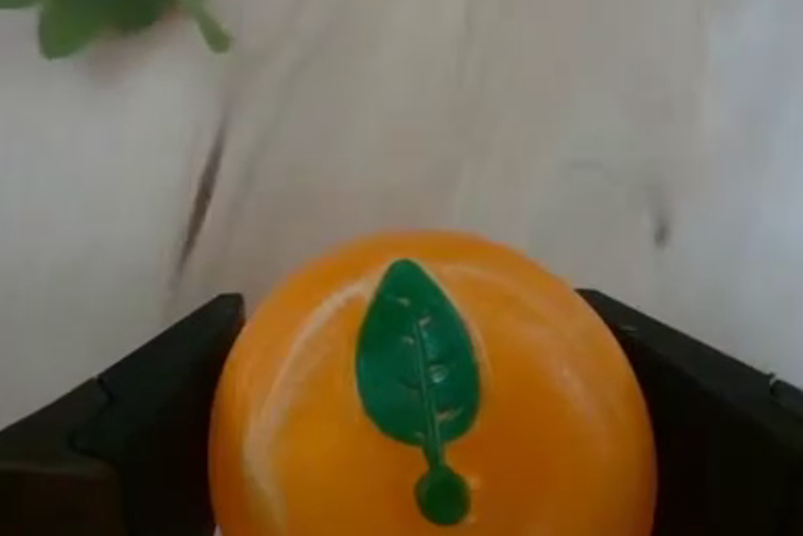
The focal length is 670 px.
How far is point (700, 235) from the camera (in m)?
0.132
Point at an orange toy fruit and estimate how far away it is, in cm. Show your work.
Position in the image: (434, 439)
Endpoints: (216, 402), (642, 402)
Apparent size = 642 − 216 = 426 px
Real size ≈ 4.6 cm
Depth = focal length × real size ÷ apparent size = 670 × 4.6 ÷ 426 = 7.2 cm
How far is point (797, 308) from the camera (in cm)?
13.4
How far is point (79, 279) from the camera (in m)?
0.117
